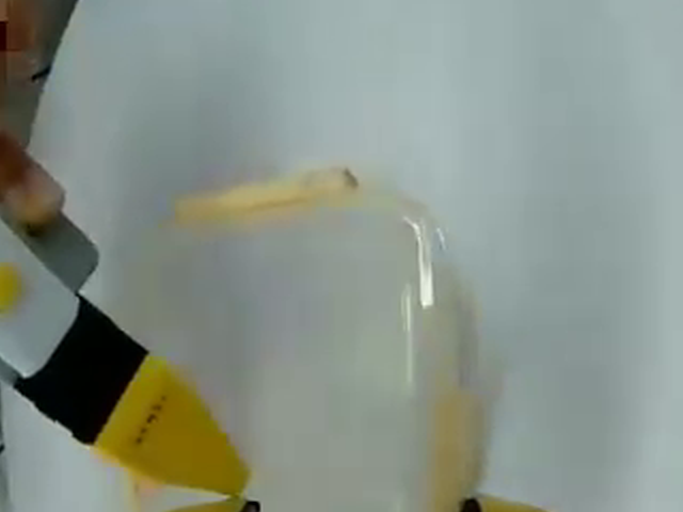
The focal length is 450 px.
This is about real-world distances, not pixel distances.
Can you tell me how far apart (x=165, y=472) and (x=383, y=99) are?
0.180 metres

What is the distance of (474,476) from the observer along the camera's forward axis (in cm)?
16.2

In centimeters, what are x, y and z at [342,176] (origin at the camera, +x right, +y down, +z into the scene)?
(0.0, -3.6, 20.4)

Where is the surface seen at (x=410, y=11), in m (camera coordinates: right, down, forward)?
(0.035, -0.129, 0.211)

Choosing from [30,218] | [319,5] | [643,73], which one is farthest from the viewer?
[319,5]

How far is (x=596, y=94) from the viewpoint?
0.173 m

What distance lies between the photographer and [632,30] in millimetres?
171

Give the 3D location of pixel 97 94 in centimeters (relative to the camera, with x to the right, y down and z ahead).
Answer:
(-18.0, -12.4, 28.7)

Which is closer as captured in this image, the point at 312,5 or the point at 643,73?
the point at 643,73

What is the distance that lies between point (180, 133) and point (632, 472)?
0.285m

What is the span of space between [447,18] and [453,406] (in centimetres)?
18.5

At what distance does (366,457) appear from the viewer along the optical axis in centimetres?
17.7

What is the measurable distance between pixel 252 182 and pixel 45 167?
0.204 m

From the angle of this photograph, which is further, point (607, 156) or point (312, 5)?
point (312, 5)

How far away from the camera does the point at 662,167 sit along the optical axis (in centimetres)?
15.8

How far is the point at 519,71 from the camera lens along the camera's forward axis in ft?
0.612

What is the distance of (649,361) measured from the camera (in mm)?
147

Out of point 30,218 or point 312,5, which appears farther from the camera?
point 312,5

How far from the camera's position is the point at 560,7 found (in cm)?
18.5

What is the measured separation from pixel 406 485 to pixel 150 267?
0.173m

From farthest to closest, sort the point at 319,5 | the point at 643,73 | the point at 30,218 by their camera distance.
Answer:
the point at 319,5 → the point at 643,73 → the point at 30,218

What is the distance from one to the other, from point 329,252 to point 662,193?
0.490ft

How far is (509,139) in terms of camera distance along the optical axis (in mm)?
183
